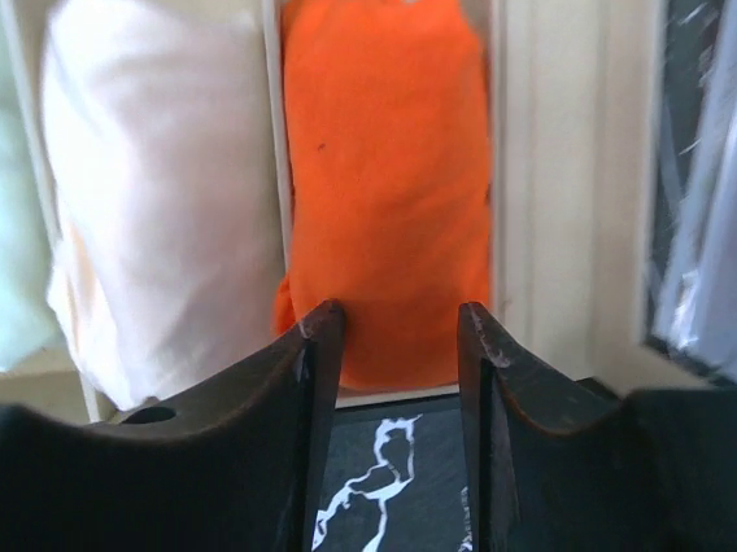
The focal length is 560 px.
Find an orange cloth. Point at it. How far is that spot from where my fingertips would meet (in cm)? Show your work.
Where the fingertips would meet: pixel (396, 313), depth ≈ 14.9 cm
Orange cloth: pixel (386, 79), depth ≈ 14.2 cm
Forward = object depth - fingertip depth = 14.2 - 14.9 = -0.7 cm
Right of the fingertips ≈ -0.2 cm
Down from the fingertips ≈ -6.0 cm
Straight-line distance = √(forward² + right² + down²) = √((-0.7)² + (-0.2)² + (-6.0)²) = 6.0 cm
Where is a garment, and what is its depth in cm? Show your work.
Location: (156, 91)
Opposite edges: (58, 196), (275, 186)
Apparent span = √((275 - 58)² + (196 - 186)²) = 217 px
Actual span ≈ 5.7 cm
Distance from the camera = focal length × actual span / apparent span = 560 × 5.7 / 217 = 14.7 cm
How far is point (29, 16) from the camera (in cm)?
14.3
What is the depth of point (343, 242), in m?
0.146
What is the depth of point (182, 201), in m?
0.153
